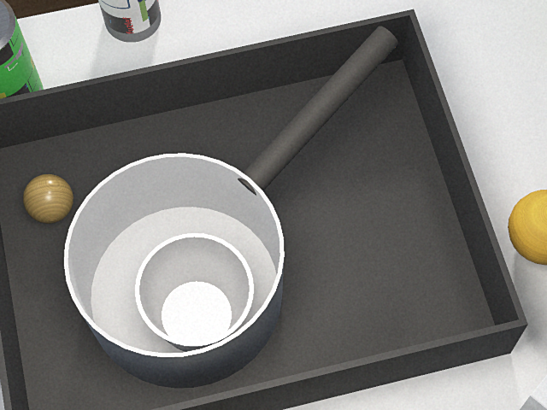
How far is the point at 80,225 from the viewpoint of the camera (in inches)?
34.38

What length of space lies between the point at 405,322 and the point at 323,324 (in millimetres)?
69

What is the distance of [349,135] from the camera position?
0.997 meters

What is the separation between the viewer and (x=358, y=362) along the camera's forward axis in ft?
2.733

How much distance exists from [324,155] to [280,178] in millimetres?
46

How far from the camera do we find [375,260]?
94.5cm

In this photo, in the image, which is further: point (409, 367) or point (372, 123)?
point (372, 123)

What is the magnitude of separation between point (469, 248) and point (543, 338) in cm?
9.7

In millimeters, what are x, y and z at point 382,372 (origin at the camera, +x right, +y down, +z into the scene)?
(86, 132, 867)

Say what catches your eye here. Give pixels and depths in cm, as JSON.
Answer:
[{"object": "pot", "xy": [188, 206], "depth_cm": 96.4}, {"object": "ball", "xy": [48, 198], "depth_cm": 93.0}]

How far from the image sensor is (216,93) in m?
1.003

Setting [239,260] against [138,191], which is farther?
[138,191]

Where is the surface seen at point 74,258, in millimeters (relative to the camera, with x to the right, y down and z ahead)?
(-157, 42, 872)

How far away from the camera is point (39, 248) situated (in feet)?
3.134

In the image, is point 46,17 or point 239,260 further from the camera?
point 46,17

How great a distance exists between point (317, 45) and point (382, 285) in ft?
0.719

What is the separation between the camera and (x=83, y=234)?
885 millimetres

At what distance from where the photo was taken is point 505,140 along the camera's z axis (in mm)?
995
